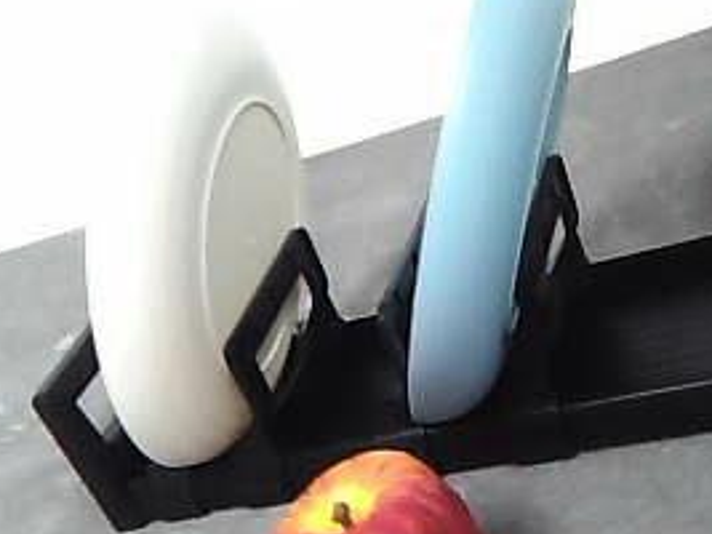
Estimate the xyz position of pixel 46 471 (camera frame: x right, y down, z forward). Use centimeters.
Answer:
(-16.4, 10.8, 62.6)

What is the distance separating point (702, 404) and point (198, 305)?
0.630 feet

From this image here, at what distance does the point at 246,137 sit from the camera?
502mm

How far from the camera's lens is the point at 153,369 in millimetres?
460

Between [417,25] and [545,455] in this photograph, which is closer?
[545,455]

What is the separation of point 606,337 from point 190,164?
0.622ft

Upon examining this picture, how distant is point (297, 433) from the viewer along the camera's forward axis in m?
0.533

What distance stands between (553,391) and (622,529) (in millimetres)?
66

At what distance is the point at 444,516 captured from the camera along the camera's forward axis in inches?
14.43

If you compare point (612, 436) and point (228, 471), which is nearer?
point (612, 436)

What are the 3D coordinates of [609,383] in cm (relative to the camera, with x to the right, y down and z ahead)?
(10.1, 4.6, 48.0)

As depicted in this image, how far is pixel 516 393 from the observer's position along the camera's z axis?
460 mm

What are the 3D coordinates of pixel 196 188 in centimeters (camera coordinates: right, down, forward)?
(-6.1, -3.0, 45.8)

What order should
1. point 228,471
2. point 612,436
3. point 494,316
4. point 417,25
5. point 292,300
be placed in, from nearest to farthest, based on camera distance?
point 494,316, point 612,436, point 228,471, point 292,300, point 417,25

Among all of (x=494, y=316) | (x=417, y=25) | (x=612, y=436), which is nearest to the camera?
(x=494, y=316)

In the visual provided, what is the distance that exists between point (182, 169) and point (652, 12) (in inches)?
16.18

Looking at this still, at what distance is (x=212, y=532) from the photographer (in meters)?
0.514

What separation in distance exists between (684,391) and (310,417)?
7.09 inches

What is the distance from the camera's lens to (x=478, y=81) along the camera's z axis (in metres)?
0.374

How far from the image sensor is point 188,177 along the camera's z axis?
0.452 meters

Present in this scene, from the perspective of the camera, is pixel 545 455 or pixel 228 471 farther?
pixel 228 471

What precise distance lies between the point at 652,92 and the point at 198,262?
35.3cm

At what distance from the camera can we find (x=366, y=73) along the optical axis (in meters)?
0.824
